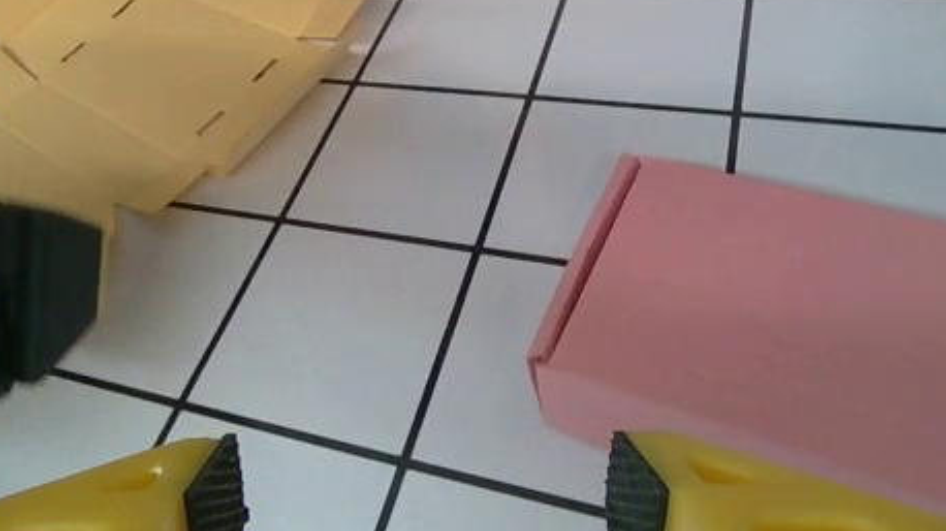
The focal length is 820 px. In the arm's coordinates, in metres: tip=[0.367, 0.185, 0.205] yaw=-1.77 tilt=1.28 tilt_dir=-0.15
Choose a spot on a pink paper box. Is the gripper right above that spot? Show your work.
Pink paper box: at (868, 346)
Going straight down, the gripper lands: below the image
Gap right in the image ≈ 0.113 m
Gap up in the image ≈ 0.101 m
Image right, in the arm's axes = (cos(yaw), sin(yaw)) = (cos(-1.77), sin(-1.77)) = (-0.198, -0.980)
Image up, in the arm's axes = (-sin(yaw), cos(yaw)) = (0.980, -0.198)
Move = gap right * image right + gap up * image up = 0.113 * (-0.198, -0.980) + 0.101 * (0.980, -0.198) = (0.077, -0.131) m
Target = tip + move = (0.367, 0.185) + (0.077, -0.131) = (0.444, 0.054) m
Distance to move = sqrt(0.077^2 + (-0.131)^2) = 0.152 m
Lined up (within 0.02 m)? 0.152 >= 0.02, so no
